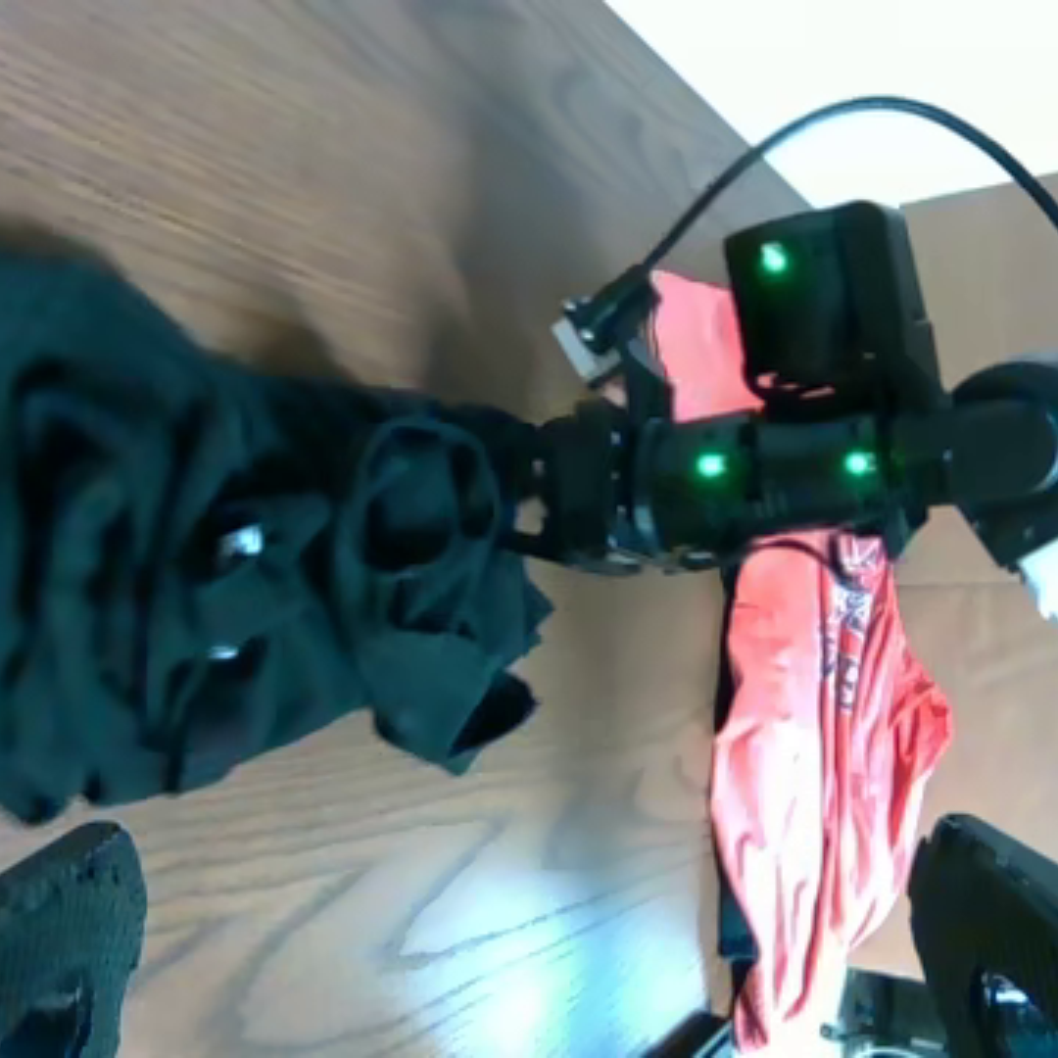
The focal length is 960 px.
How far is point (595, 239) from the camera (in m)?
0.636
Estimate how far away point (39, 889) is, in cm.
7.8
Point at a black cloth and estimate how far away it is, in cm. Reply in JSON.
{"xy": [89, 553], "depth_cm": 30.0}
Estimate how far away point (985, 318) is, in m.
0.968
